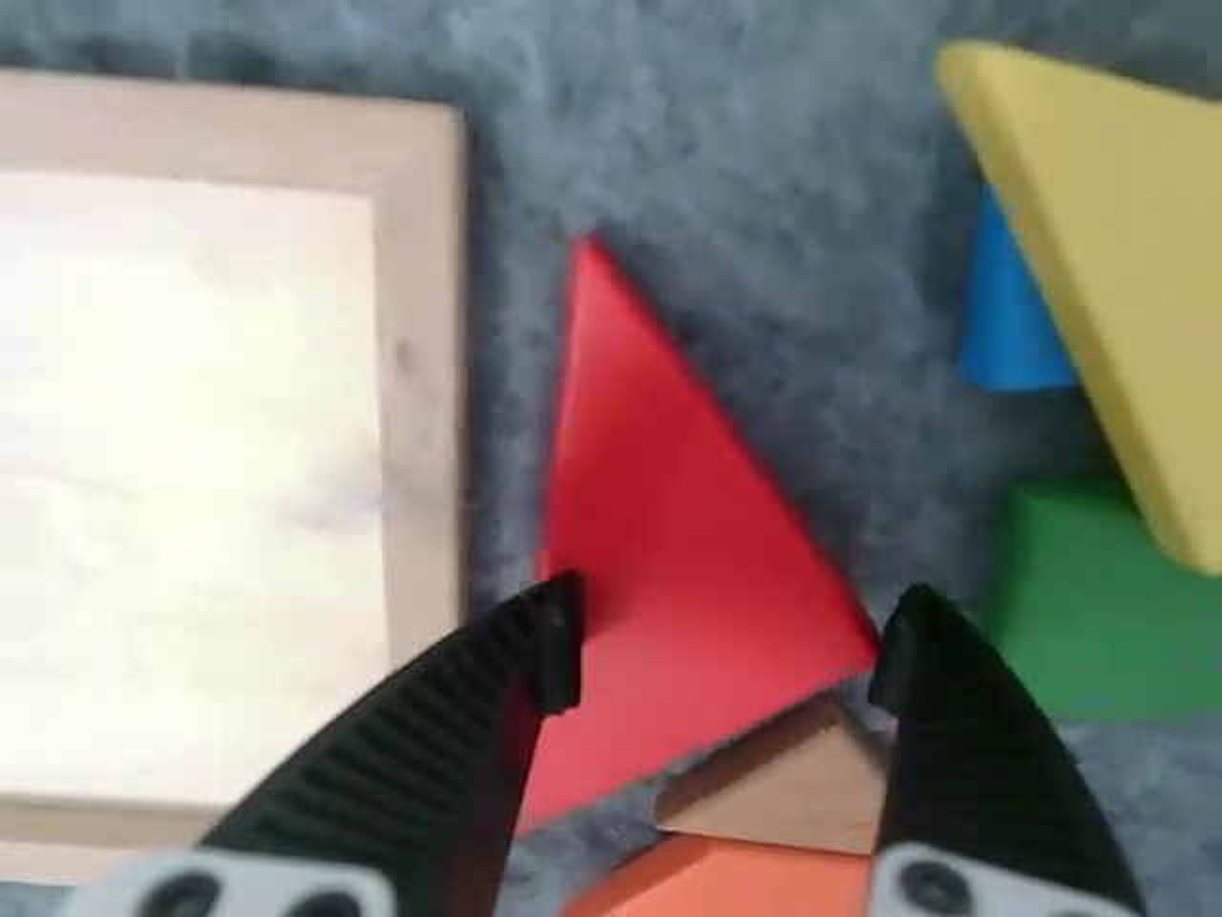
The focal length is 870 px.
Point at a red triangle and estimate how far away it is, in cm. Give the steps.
Pixel: (659, 554)
Opposite edges: (544, 534), (830, 559)
Apparent size = sqrt((830 - 544)^2 + (559 - 534)^2) = 287 px
Actual size ≈ 3.8 cm
Depth = focal length * actual size / apparent size = 870 * 3.8 / 287 = 11.5 cm
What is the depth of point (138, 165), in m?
0.097
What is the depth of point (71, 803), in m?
0.144
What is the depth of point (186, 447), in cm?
11.9
